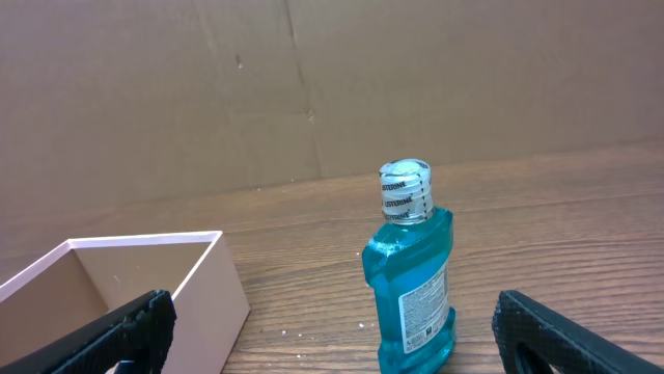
With columns numbered from the right edge, is the column shift that would bring the box at (98, 271) to the centre positive or negative?
A: positive B: negative
B

Nudging the Listerine bottle at (409, 247) sideways with fingers on its left side in the camera's view: away from the gripper or toward the gripper?
A: away from the gripper B: toward the gripper
A

